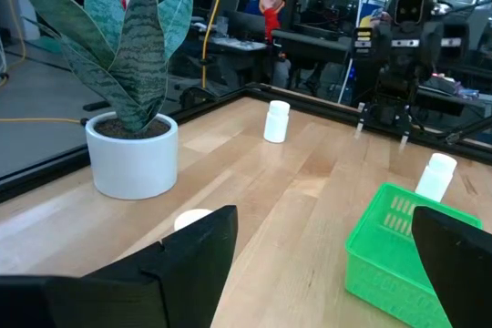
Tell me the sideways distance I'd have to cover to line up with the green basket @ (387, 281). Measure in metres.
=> right 0.071 metres
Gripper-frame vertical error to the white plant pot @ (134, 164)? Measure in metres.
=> down 0.050 metres
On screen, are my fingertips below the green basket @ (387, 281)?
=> no
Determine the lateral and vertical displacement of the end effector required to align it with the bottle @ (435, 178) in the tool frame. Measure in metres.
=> right 0.206 metres and down 0.109 metres
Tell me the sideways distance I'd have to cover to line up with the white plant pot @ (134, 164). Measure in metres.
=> left 0.179 metres
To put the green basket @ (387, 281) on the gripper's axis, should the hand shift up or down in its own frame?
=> down
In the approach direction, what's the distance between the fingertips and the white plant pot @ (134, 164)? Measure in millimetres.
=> roughly 202 millimetres
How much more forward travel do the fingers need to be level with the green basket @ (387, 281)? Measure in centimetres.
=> roughly 10.2 centimetres
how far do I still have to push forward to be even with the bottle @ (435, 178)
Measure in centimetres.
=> roughly 31.0 centimetres
